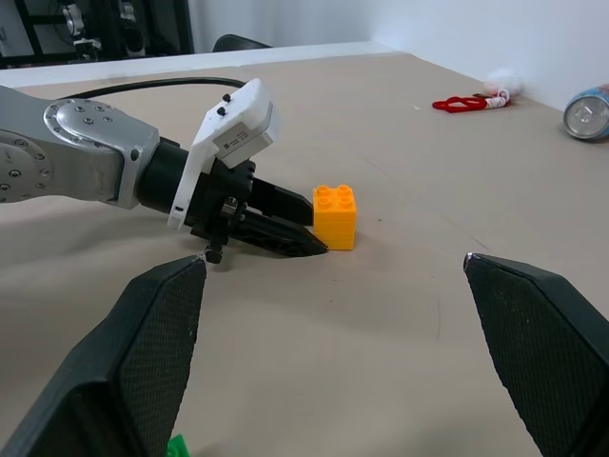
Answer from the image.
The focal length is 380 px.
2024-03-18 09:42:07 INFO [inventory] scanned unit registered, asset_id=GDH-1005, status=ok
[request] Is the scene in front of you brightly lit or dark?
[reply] It is fairly brightly lit, with soft, even light.
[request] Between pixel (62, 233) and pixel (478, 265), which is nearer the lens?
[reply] Pixel (478, 265).
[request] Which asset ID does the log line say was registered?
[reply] Asset ID GDH-1005
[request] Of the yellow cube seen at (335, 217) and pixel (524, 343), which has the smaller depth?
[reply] Pixel (524, 343).
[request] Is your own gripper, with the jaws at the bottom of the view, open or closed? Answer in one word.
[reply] Open
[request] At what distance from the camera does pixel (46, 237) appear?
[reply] 0.28 metres.
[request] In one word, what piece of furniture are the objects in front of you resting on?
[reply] Table
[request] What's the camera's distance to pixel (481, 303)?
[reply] 0.09 metres.
